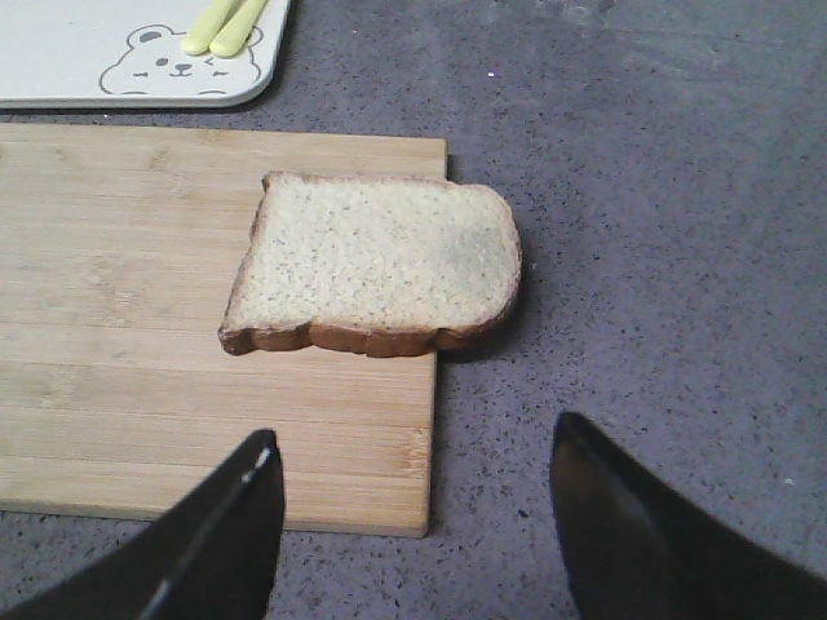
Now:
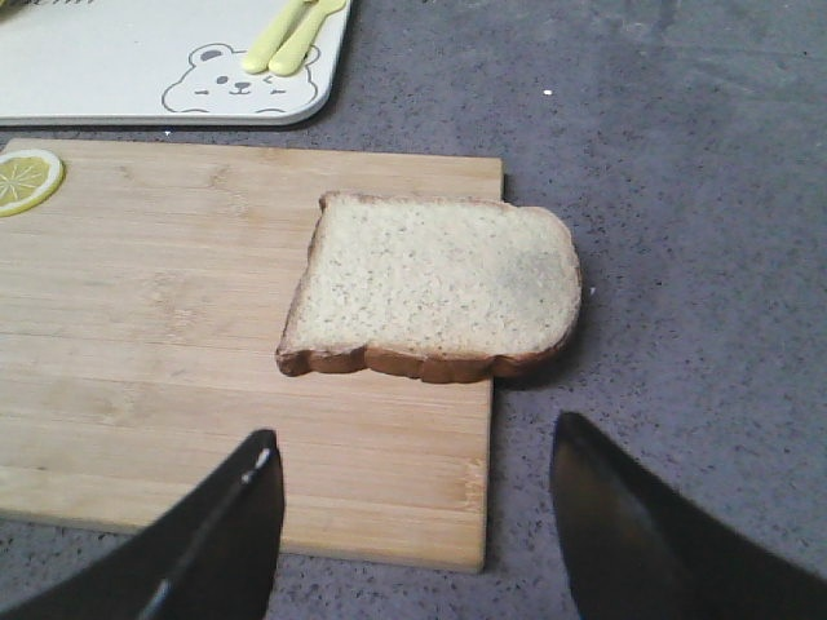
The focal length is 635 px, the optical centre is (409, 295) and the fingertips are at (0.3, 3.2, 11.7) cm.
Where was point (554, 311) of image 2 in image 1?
[495, 285]
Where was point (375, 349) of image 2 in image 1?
[319, 325]
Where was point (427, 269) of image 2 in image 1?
[370, 246]
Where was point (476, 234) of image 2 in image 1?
[419, 212]
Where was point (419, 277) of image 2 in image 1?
[363, 254]
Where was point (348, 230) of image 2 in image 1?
[291, 210]
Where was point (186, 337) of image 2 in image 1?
[127, 319]
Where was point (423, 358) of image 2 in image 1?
[367, 333]
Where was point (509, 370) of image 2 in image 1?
[452, 342]
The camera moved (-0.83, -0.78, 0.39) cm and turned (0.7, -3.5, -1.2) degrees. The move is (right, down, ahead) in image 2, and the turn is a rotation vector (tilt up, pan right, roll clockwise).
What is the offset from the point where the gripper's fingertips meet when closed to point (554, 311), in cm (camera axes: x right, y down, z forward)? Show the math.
In image 1: (495, 285)
Lens distortion: small
Corrected for the turn = (495, 285) rotated by (-0.7, 3.5, 1.2) degrees = (535, 295)
Disparity in x = 535 - 554 = -19 px
Pixels from centre = 535 - 409 = 126 px
Depth = (focal length * move right - pixels from centre * move ahead) / disparity = (635 * (-0.83) - 126 * 0.39) / (-19) = (-527.05 - 49.14) / (-19) = -576.19 / (-19) = 30.3 cm
Right of the camera = (x - centre x) * depth / focal length = (554 - 409) * 30.3 / 635 = 6.9 cm
Down from the camera = (y - centre y) * depth / focal length = (311 - 295) * 30.3 / 635 = 0.8 cm
Offset = (right, down, depth) - fingertips = (6.9, 0.8, 30.3) - (0.3, 3.2, 11.7) = (6.6, -2.4, 18.6) cm
Between the fingers? no
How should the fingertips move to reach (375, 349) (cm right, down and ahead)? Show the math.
In image 1: (319, 325)
Lens distortion: small
Corrected for the turn = (319, 325) rotated by (-0.7, 3.5, 1.2) degrees = (358, 331)
Disparity in y = 331 - 349 = -18 px
Pixels from centre = 331 - 295 = 36 px
Depth = (focal length * move down - pixels from centre * move ahead) / disparity = (635 * (-0.78) - 36 * 0.39) / (-18) = (-495.3 - 14.04) / (-18) = -509.34 / (-18) = 28.3 cm
Right of the camera = (x - centre x) * depth / focal length = (375 - 409) * 28.3 / 635 = -1.5 cm
Down from the camera = (y - centre y) * depth / focal length = (349 - 295) * 28.3 / 635 = 2.4 cm
Offset = (right, down, depth) - fingertips = (-1.5, 2.4, 28.3) - (0.3, 3.2, 11.7) = (-1.8, -0.8, 16.6) cm
Between the fingers? no
